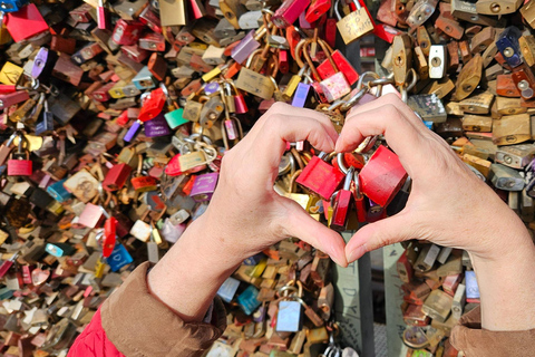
Measure how far the red padlock at (342, 204) and the purple padlock at (244, 48) are from each other. In inches, please. Answer: 9.8
If I'm looking through this camera, how far away is the red padlock at (342, 204)? In inches, please. Answer: 18.0
